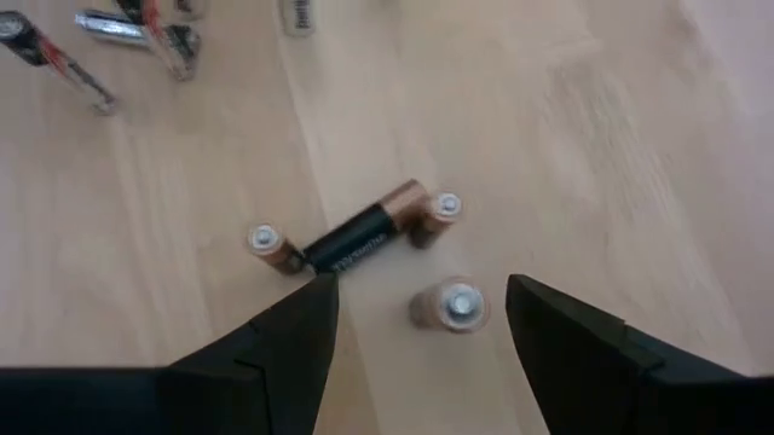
[request] whats the distance gripper tips -> the copper-topped battery @ x=270, y=245
I need it in cm. Leave out the unit.
[reply] 4.4
